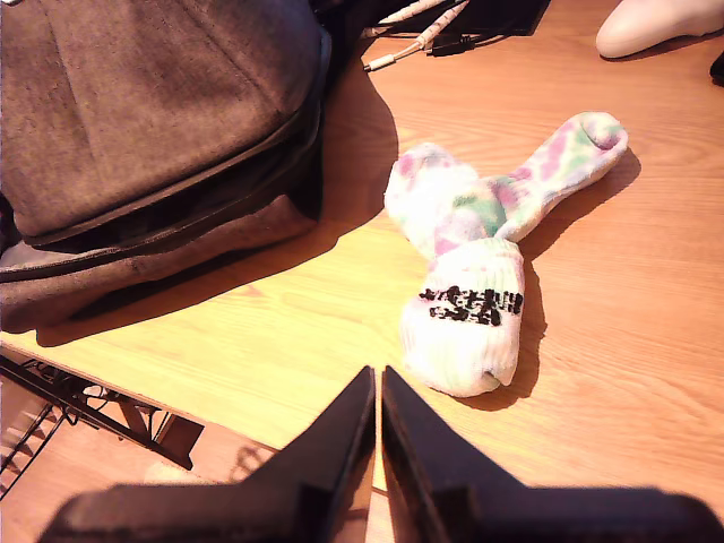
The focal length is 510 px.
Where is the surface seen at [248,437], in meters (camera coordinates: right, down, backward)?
(-0.076, 0.102, -0.322)

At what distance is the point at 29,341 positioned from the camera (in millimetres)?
421

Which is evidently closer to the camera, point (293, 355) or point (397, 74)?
point (293, 355)

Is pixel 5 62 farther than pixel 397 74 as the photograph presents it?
No

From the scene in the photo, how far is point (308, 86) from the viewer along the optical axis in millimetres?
350

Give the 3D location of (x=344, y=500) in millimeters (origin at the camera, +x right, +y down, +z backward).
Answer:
(-4, 36, -82)

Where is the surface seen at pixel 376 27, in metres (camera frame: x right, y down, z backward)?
(0.007, -0.268, -0.559)

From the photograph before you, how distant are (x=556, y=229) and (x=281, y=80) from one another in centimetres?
21.1

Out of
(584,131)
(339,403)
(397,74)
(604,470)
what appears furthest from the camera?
(397,74)

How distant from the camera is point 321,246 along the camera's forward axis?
0.406 meters

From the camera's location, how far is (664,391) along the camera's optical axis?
0.279 m

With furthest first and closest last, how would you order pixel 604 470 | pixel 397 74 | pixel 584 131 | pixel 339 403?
1. pixel 397 74
2. pixel 584 131
3. pixel 604 470
4. pixel 339 403

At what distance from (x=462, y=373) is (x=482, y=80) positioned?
1.067ft

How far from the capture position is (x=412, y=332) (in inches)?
11.40

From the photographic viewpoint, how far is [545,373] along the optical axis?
300mm

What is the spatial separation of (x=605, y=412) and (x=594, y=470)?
0.032 metres

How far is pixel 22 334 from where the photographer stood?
428 millimetres

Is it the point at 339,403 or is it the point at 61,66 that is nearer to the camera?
the point at 339,403

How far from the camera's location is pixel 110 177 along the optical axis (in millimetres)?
333

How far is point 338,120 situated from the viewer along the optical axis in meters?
0.500

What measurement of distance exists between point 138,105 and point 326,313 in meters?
0.183

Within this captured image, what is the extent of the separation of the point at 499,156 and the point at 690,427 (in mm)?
239

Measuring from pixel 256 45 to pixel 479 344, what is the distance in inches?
8.90
